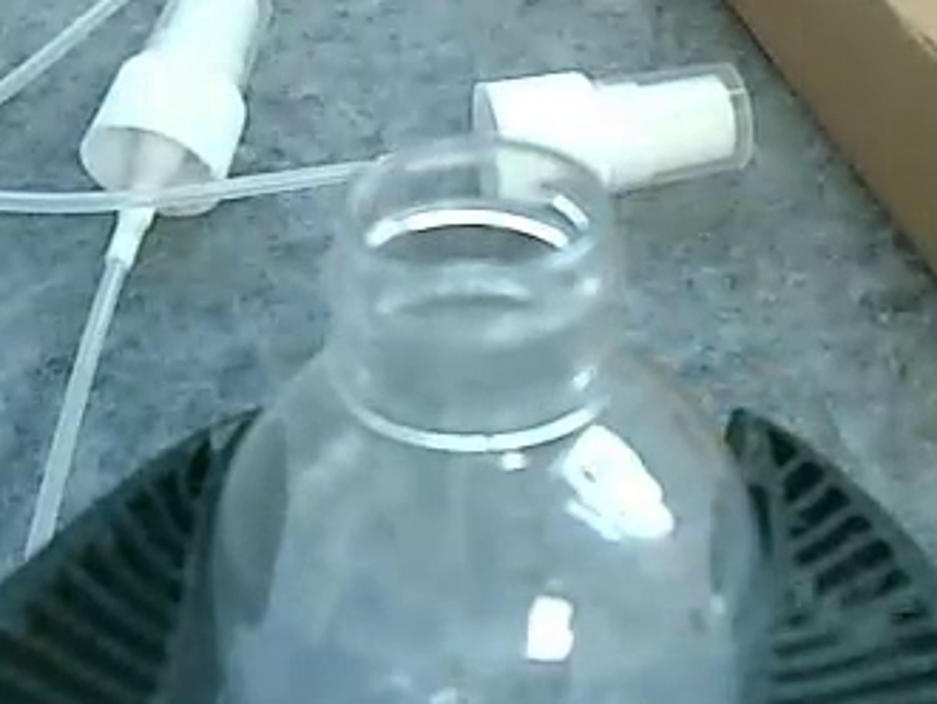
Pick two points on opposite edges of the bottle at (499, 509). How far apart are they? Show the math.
Physical span ≈ 4.6 cm
Endpoints: (220, 509), (751, 509)
Span in pixels = 751 − 220 = 531 px
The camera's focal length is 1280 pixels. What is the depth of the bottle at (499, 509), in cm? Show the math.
Depth = focal length × physical span / span in pixels = 1280 × 4.6 / 531 = 11.1 cm
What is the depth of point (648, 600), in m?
0.101
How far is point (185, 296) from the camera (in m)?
0.204
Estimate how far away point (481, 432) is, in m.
0.105
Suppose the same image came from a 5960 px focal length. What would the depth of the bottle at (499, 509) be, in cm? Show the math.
Depth = focal length × physical span / span in pixels = 5960 × 4.6 / 531 = 51.6 cm
